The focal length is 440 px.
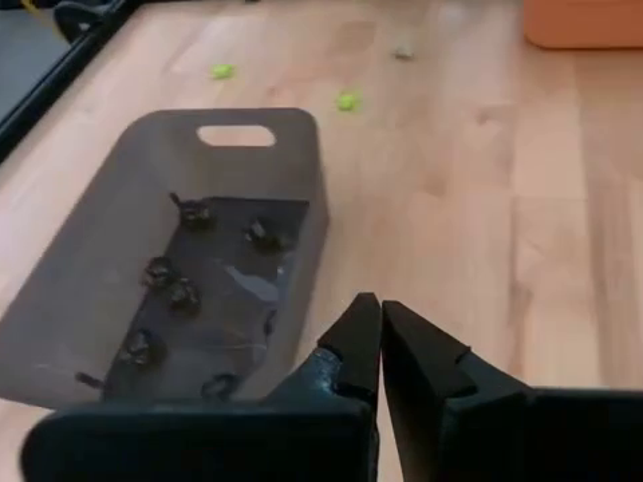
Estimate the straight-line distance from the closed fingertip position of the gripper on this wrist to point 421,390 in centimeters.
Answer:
4.0

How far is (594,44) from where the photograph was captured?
0.367 metres

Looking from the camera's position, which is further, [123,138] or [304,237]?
[123,138]

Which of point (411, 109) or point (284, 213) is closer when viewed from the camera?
point (284, 213)

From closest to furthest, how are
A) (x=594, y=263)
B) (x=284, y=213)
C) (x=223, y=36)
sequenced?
(x=594, y=263)
(x=284, y=213)
(x=223, y=36)

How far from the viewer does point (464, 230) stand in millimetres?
293

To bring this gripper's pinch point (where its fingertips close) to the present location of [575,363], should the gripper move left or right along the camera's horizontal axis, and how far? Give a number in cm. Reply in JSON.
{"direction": "right", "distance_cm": 12.5}

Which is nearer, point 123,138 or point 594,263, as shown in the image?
point 594,263

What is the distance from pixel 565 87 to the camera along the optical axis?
35.3 centimetres

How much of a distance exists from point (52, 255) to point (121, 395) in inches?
3.80

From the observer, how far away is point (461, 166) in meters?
0.327

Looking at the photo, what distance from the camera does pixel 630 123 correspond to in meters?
0.318

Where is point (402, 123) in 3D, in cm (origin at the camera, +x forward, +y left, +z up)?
(36.7, -6.9, 9.9)

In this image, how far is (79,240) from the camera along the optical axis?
10.25 inches

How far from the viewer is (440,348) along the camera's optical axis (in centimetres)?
7.4

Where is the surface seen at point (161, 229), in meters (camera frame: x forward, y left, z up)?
(0.328, 0.119, 0.009)

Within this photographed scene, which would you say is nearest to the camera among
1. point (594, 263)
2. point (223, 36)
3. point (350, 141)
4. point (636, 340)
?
point (636, 340)

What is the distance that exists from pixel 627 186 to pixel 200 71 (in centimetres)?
41.7

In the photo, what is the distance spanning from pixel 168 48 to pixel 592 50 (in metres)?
0.450

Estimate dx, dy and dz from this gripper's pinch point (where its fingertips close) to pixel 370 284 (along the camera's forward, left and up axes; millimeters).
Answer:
(176, -19, -9)

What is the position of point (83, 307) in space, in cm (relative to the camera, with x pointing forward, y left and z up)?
(26.3, 14.3, -4.0)

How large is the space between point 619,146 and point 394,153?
0.164 metres

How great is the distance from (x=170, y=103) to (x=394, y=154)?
0.821 ft

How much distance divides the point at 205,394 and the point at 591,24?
0.411 m

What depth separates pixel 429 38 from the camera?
43.1 cm

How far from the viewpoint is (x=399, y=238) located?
0.301 meters

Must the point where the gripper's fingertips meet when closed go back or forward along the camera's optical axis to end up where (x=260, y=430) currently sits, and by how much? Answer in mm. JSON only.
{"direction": "back", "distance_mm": 73}
